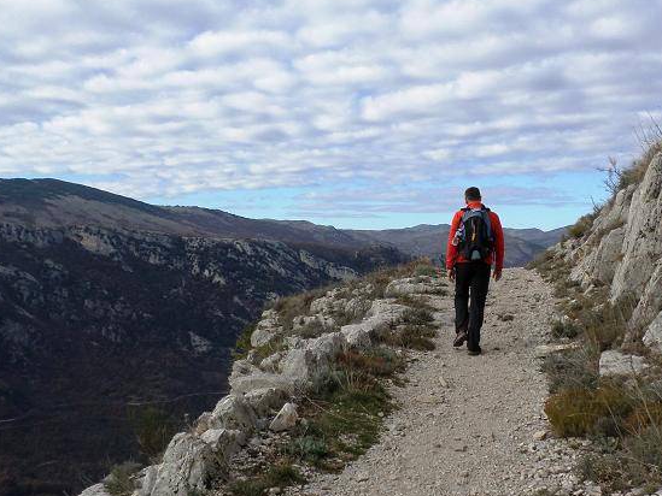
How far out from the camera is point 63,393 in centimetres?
7121

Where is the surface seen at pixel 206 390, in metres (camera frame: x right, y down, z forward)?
(-13.10, 15.54, 65.76)

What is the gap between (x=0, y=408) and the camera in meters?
64.9

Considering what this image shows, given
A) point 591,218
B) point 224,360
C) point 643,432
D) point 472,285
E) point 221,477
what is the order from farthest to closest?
point 224,360 → point 591,218 → point 472,285 → point 221,477 → point 643,432

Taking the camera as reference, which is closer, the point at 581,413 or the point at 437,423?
the point at 581,413

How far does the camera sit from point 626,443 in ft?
17.3

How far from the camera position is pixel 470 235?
982cm

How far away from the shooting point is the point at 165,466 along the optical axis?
6.75 meters

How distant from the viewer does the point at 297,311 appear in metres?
22.2

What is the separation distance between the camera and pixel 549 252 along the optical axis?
23.4 metres

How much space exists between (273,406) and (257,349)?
1073cm

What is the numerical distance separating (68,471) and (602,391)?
4844cm

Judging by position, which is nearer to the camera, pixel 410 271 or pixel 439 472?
pixel 439 472

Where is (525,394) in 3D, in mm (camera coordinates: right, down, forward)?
(2813, 2116, 8139)

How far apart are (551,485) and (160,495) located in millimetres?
3964

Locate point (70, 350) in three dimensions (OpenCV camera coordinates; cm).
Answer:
(-3327, 1346, 8120)

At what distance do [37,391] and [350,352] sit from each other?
70728mm

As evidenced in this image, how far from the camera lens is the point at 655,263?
10.1m

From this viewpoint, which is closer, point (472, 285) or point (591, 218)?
point (472, 285)

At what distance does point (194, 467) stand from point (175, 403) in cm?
5425

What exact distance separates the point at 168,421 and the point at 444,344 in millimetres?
7200

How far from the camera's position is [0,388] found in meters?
69.1

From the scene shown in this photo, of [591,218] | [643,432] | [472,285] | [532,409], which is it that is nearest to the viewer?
[643,432]
